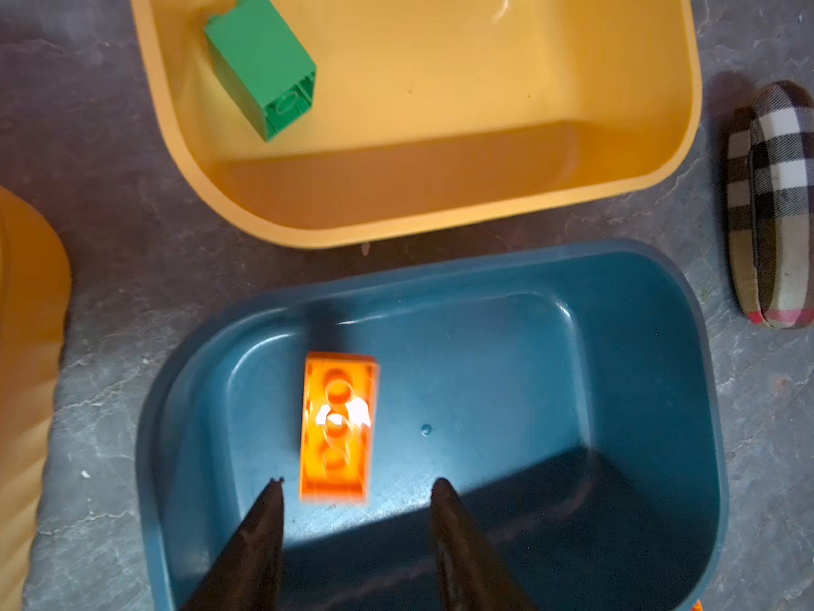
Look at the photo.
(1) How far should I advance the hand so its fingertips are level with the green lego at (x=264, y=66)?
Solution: 0.113 m
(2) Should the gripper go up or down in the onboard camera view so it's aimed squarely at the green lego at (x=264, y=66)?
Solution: Up
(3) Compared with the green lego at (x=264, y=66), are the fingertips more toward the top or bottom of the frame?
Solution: Bottom
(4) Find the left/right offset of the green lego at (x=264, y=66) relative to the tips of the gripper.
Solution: 0.040 m left
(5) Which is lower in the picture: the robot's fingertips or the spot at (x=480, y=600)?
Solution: The spot at (x=480, y=600)
